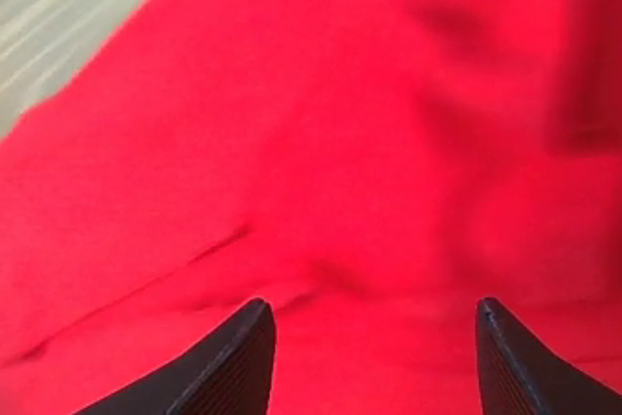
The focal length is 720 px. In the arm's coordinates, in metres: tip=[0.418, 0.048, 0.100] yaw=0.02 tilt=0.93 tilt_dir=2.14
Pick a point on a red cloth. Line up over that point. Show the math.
Red cloth: pixel (358, 144)
Going straight down, the gripper lands at: (523, 262)
Error right in the image ~ -0.059 m
Error up in the image ~ 0.034 m
Image right, in the arm's axes = (cos(yaw), sin(yaw)) = (cos(0.02), sin(0.02)) = (1.000, 0.020)
Image up, in the arm's axes = (-sin(yaw), cos(yaw)) = (-0.020, 1.000)
Move = error right * image right + error up * image up = -0.059 * (1.000, 0.020) + 0.034 * (-0.020, 1.000) = (-0.060, 0.033) m
Goal = tip + move = (0.418, 0.048) + (-0.060, 0.033) = (0.358, 0.081) m
Length of the move = sqrt((-0.060)**2 + 0.033**2) = 0.068 m
Lined up before the move (within 0.02 m)? 0.068 >= 0.02, so no
